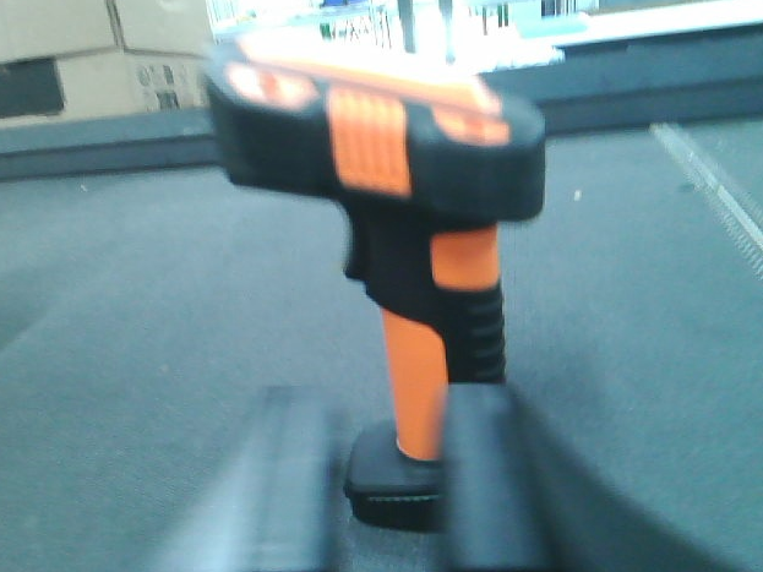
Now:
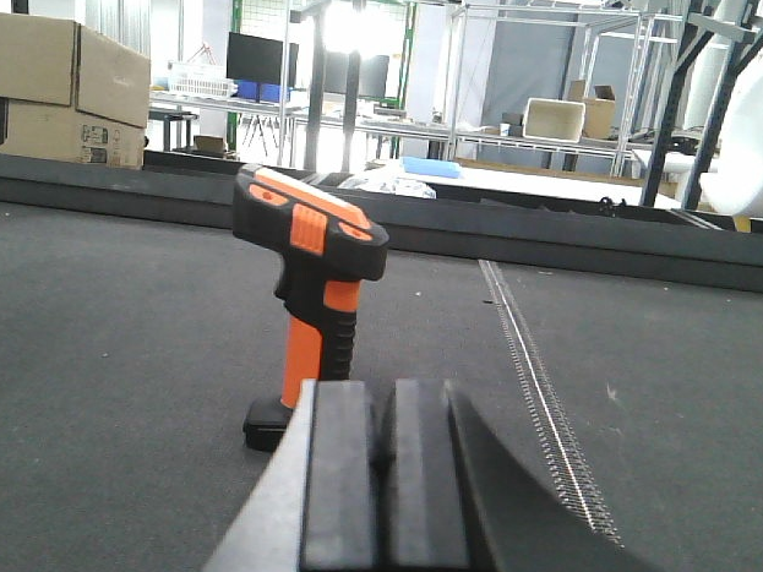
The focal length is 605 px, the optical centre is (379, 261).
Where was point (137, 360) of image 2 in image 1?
[205, 371]
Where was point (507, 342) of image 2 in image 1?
[741, 250]
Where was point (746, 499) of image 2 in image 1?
out of view
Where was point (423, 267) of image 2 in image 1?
[575, 154]
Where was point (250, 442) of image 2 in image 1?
[360, 515]
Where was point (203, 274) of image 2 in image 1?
[292, 222]
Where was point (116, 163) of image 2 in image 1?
[190, 104]
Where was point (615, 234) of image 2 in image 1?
out of view
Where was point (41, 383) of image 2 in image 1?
[78, 431]
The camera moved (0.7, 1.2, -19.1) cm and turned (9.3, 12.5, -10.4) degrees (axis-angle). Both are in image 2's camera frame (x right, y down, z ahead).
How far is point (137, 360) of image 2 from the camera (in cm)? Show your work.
Match in image 1: (205, 371)
Lens distortion: small
With the camera's turn undone = (205, 371) rotated by (-9.3, -12.5, 10.4) degrees = (9, 441)
Shift in x = 9 − 137 = -128 px
Pixels from centre = 9 − 379 = -370 px
Depth = (focal length × move right − pixels from centre × move ahead) ÷ shift = (605 × 0.7 − (-370) × (-19.1)) ÷ (-128) = (423.5 − 7067) ÷ (-128) = -6643.5 ÷ (-128) = 51.9 cm
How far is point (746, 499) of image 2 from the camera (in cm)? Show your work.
Match in image 1: out of view, so can't triangulate
Estimated depth ≈ 41.7 cm
